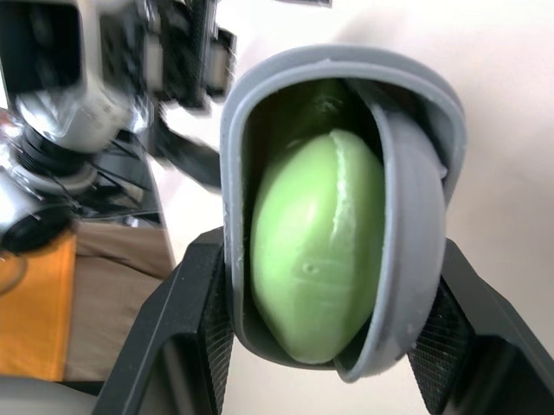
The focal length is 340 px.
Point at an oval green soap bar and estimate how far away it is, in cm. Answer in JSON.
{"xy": [315, 246], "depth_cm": 5.5}
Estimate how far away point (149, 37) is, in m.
0.136
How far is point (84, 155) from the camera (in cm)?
25.4
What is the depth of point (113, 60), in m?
0.143
